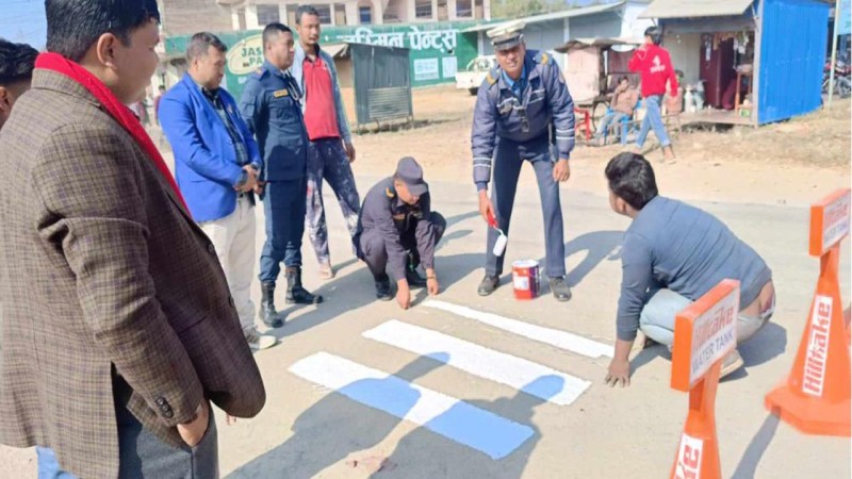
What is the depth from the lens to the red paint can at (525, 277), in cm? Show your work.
Opposite edges: (525, 259), (525, 300)
Real size parallel to the image plane ≈ 29.8 cm
Size in the image = 300 - 259 = 41 px
Focal length ≈ 700 px
Distance = focal length * real size / size in the image = 700 * 29.8 / 41 = 508.8 cm
